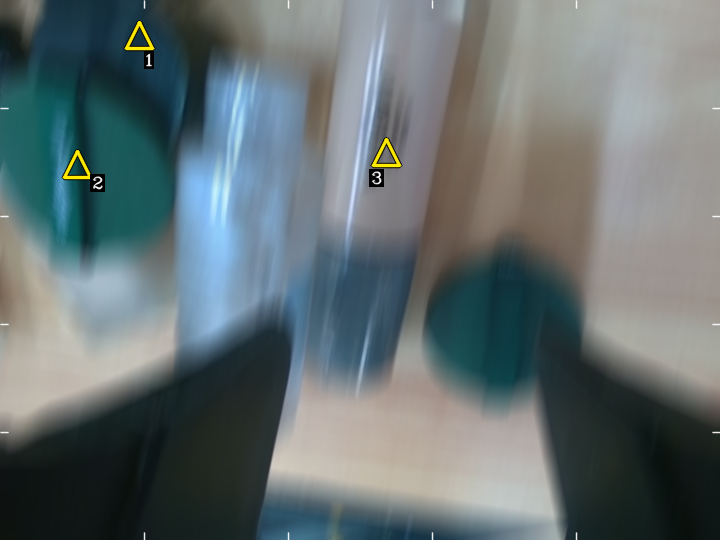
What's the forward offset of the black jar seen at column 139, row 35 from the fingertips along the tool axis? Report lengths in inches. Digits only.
1.9
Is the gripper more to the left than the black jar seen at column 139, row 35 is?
Nope
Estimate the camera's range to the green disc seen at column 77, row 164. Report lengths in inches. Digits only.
5.4
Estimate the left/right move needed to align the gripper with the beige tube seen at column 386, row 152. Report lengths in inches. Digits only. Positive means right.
-0.2
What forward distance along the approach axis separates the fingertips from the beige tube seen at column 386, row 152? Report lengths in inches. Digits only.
1.3
